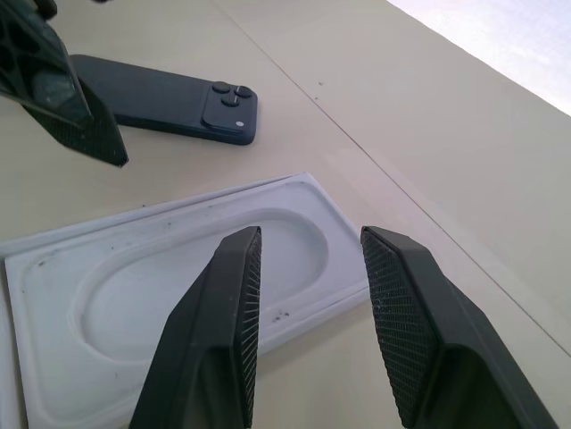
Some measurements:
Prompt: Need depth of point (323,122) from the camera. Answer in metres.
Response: 0.335 m

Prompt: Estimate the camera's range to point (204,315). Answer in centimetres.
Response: 6.2 cm

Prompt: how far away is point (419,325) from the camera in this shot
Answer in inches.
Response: 2.5 in

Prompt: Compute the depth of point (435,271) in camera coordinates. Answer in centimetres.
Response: 7.0 cm

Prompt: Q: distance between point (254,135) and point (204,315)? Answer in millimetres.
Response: 248 mm

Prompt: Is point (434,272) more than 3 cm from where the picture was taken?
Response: yes

